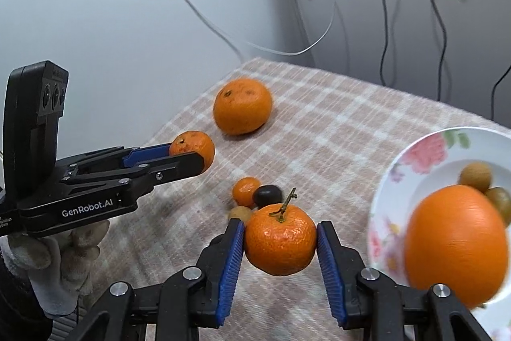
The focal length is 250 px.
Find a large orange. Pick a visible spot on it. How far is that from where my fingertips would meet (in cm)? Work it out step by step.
Where the fingertips would meet: at (280, 232), depth ≈ 12.9 cm
Large orange: at (243, 103), depth ≈ 26.3 cm
Ahead = object depth - fingertip depth = 26.3 - 12.9 = 13.4 cm
Right of the fingertips ≈ -3.8 cm
Down from the fingertips ≈ -10.3 cm
Distance = √(ahead² + right² + down²) = √(13.4² + (-3.8)² + (-10.3)²) = 17.3 cm
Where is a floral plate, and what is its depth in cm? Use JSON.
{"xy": [439, 156], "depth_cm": 16.8}
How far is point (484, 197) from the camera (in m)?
0.101
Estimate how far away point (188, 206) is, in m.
0.245
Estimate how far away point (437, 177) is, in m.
0.165
